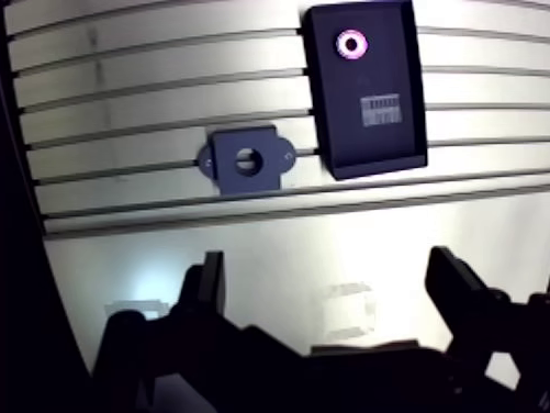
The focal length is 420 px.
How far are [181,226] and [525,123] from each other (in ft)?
1.668

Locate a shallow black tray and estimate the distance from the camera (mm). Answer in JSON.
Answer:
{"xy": [363, 153], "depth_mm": 520}

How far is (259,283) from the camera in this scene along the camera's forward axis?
0.567 m

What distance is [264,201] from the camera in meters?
0.540

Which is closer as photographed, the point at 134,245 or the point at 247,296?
the point at 134,245

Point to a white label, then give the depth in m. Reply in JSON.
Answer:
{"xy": [384, 111], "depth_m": 0.504}

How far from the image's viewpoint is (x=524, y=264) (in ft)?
1.960

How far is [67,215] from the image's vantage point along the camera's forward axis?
526mm

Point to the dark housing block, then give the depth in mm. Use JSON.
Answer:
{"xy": [250, 163], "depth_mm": 519}

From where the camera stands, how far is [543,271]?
23.90 inches

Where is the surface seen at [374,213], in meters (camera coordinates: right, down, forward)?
(0.132, 0.009, 0.547)

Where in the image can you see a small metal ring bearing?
[350, 45]

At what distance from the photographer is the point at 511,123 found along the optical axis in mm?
528

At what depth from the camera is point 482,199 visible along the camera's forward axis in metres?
0.552

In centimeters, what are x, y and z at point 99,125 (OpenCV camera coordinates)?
(-21.8, -10.1, 48.6)

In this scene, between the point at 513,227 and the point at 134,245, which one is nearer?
the point at 134,245

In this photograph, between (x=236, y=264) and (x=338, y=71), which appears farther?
(x=236, y=264)

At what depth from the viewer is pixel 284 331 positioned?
59.7cm

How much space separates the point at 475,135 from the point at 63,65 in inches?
21.76

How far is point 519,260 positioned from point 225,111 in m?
0.506

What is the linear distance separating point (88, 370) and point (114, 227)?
0.862 ft
